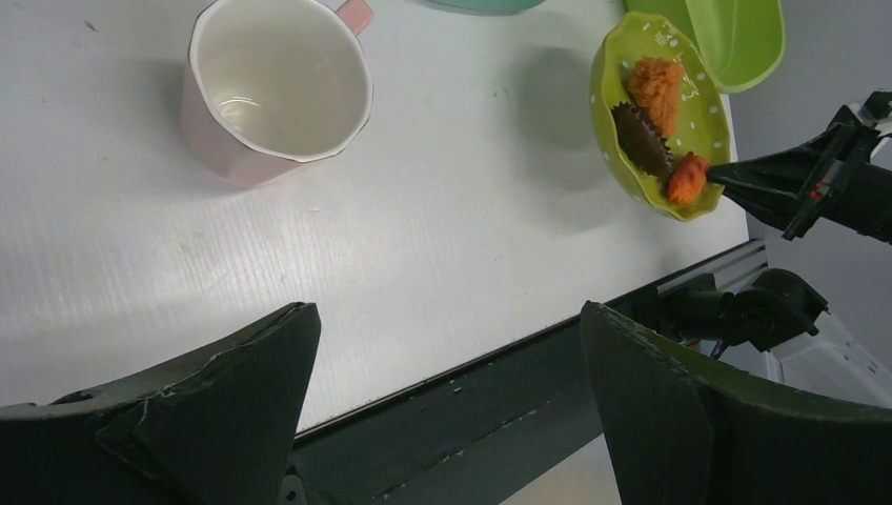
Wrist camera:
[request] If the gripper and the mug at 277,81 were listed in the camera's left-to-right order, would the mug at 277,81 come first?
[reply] Yes
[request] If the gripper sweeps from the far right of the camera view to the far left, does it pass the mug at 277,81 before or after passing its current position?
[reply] After
